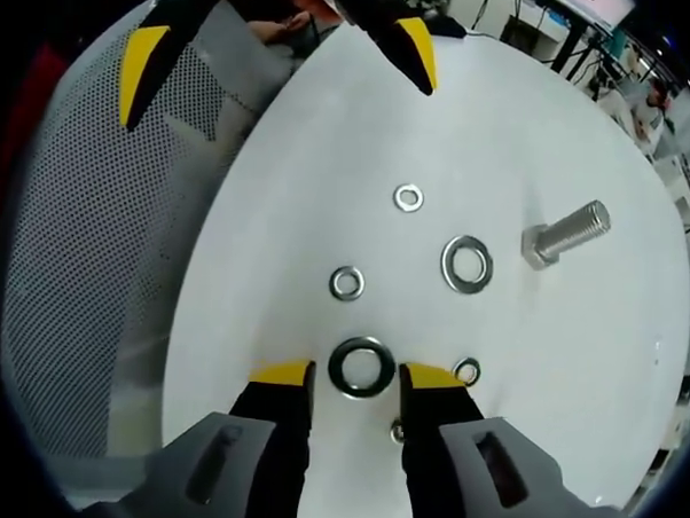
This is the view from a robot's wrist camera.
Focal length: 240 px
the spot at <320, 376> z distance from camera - 124 mm
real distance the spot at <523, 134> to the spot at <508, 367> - 206 mm
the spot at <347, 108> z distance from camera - 172 mm
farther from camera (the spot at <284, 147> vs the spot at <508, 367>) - The spot at <284, 147>
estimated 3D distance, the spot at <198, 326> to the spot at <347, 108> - 197 mm
